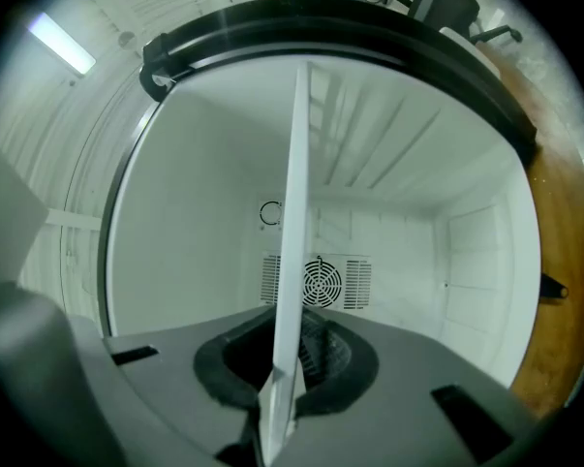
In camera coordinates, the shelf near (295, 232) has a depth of 7.9cm.
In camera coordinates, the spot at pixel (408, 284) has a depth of 24.4cm.
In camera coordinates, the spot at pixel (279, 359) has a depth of 6.5cm.
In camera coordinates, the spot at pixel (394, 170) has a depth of 18.4cm.
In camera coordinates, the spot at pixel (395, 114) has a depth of 10.3cm.
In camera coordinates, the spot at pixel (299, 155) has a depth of 8.5cm.
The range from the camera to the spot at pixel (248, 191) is 25.4cm.
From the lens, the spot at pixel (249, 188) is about 25.2cm away.
